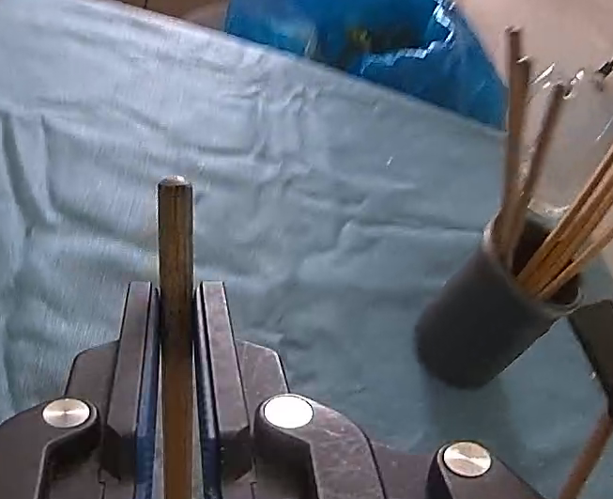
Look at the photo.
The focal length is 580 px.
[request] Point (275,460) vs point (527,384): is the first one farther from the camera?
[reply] No
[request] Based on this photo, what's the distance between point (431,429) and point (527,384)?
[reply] Approx. 11.2 cm
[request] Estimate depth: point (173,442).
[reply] Approx. 12.3 cm
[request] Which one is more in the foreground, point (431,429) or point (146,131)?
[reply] Point (431,429)
